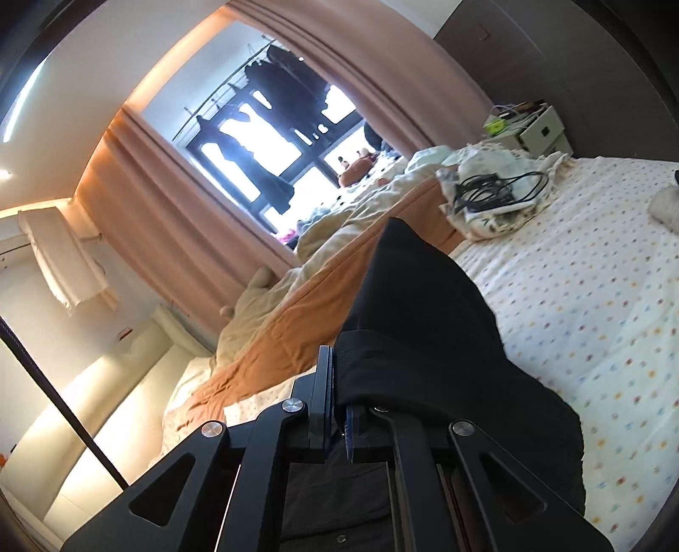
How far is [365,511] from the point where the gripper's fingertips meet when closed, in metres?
0.21

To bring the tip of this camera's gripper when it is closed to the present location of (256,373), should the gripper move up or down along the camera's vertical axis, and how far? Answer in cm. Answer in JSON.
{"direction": "down", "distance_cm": 19.7}

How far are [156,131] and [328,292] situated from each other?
61.25 inches

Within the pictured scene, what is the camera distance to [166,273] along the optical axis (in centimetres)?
151.8

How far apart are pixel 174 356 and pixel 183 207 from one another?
904 millimetres

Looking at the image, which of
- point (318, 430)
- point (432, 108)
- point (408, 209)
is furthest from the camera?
point (432, 108)

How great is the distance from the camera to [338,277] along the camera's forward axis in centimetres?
71.3

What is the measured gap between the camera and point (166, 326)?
1526 millimetres

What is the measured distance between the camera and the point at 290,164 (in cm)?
210.9

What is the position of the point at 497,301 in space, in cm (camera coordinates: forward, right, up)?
(32.0, 22.4, -1.2)

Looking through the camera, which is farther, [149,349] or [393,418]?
[149,349]

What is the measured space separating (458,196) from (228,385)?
82.6 centimetres

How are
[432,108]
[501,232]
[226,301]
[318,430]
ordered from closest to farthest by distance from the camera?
1. [318,430]
2. [501,232]
3. [432,108]
4. [226,301]

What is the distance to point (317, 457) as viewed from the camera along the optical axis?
0.217ft

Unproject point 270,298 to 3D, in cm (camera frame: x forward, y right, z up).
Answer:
(112.8, -27.3, -2.6)

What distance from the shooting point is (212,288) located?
155.4cm

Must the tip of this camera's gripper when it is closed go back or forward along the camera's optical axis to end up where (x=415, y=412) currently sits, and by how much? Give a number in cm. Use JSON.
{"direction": "back", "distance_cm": 5.3}

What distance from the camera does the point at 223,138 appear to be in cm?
159.9

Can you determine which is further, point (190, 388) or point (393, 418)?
point (190, 388)

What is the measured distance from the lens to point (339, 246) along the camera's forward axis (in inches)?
29.46

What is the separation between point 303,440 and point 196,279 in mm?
1702

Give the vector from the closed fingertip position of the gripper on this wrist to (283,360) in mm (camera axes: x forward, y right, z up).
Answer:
(582, -141, -151)

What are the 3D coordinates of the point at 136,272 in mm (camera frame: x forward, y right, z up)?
(1539, -1421, 142)

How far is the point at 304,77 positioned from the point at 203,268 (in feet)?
4.99

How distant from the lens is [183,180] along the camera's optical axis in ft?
4.20

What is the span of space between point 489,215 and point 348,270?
15.18 inches

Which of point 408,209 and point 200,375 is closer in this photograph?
point 408,209
